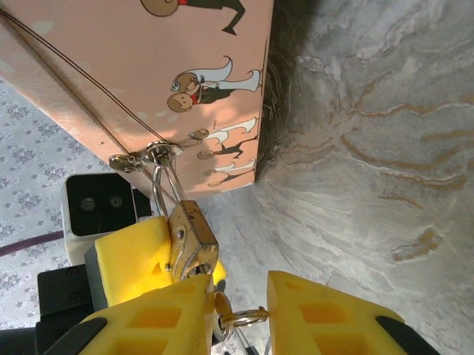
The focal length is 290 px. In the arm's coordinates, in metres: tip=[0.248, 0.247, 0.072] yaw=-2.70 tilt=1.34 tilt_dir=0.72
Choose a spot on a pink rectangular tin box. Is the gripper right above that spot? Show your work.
Pink rectangular tin box: at (148, 66)
Where the gripper would land: (392, 249)
Error right in the image ≈ -0.060 m
Error up in the image ≈ 0.051 m
Image right, in the arm's axes = (cos(yaw), sin(yaw)) = (cos(-2.70), sin(-2.70)) = (-0.904, -0.427)
Image up, in the arm's axes = (-sin(yaw), cos(yaw)) = (0.427, -0.904)
Move = error right × image right + error up × image up = -0.060 × (-0.904, -0.427) + 0.051 × (0.427, -0.904) = (0.076, -0.020) m
Target = tip + move = (0.248, 0.247) + (0.076, -0.020) = (0.324, 0.227) m
Length of the move = √(0.076² + (-0.020)²) = 0.079 m
Lined up (within 0.02 m)? 0.079 ≥ 0.02, so no
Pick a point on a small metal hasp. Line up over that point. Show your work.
Small metal hasp: at (148, 155)
Where the gripper would land: (392, 249)
Error right in the image ≈ -0.081 m
Error up in the image ≈ 0.000 m
Image right, in the arm's axes = (cos(yaw), sin(yaw)) = (cos(-2.70), sin(-2.70)) = (-0.904, -0.427)
Image up, in the arm's axes = (-sin(yaw), cos(yaw)) = (0.427, -0.904)
Move = error right × image right + error up × image up = -0.081 × (-0.904, -0.427) + 0.000 × (0.427, -0.904) = (0.073, 0.035) m
Target = tip + move = (0.248, 0.247) + (0.073, 0.035) = (0.321, 0.282) m
Length of the move = √(0.073² + 0.035²) = 0.081 m
Lined up before moving (within 0.02 m)? 0.081 ≥ 0.02, so no
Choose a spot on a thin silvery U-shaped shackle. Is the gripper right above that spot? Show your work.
Thin silvery U-shaped shackle: at (158, 186)
Where the gripper would land: (392, 249)
Error right in the image ≈ -0.071 m
Error up in the image ≈ -0.013 m (as if seen from straight overhead; perspective puts the point's pixel above the landing spot)
Image right, in the arm's axes = (cos(yaw), sin(yaw)) = (cos(-2.70), sin(-2.70)) = (-0.904, -0.427)
Image up, in the arm's axes = (-sin(yaw), cos(yaw)) = (0.427, -0.904)
Move = error right × image right + error up × image up = -0.071 × (-0.904, -0.427) + (-0.013) × (0.427, -0.904) = (0.059, 0.042) m
Target = tip + move = (0.248, 0.247) + (0.059, 0.042) = (0.307, 0.289) m
Length of the move = √(0.059² + 0.042²) = 0.072 m
Lined up (within 0.02 m)? 0.072 ≥ 0.02, so no
